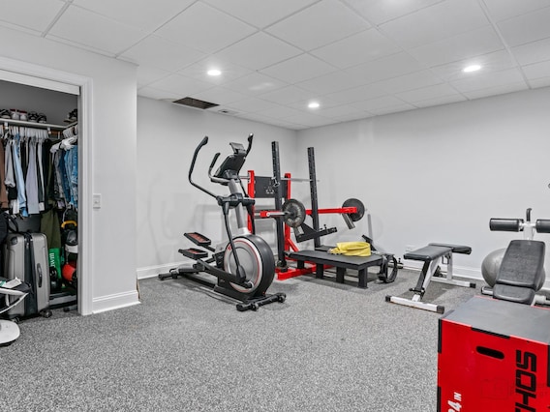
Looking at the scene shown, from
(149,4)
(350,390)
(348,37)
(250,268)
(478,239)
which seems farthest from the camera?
(478,239)

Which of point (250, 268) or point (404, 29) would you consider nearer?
point (404, 29)

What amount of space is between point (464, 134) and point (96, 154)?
4807mm

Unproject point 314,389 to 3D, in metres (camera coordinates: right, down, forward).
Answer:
(0.23, 1.09, 2.06)

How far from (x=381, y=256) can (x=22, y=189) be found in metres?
4.18

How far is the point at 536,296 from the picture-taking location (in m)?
3.63

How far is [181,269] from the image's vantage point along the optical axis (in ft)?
15.5

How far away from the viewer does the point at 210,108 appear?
5.46m

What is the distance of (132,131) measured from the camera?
3587 mm

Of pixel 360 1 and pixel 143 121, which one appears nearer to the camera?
pixel 360 1

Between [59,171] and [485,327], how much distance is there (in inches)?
157

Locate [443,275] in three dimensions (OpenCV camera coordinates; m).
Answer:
(2.44, 1.01, 5.01)

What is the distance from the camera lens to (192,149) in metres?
5.46

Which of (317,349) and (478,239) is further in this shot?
(478,239)

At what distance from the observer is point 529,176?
4494 mm

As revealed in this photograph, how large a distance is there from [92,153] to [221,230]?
2.81m

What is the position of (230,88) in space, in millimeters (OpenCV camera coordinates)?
(-559, -1496, 4413)

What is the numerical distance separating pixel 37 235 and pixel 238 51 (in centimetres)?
260

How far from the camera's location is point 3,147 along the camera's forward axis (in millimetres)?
3433

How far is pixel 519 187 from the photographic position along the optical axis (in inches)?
180

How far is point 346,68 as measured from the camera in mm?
3702

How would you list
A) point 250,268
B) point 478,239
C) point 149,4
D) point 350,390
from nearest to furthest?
point 350,390
point 149,4
point 250,268
point 478,239

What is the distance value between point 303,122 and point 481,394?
5538 mm
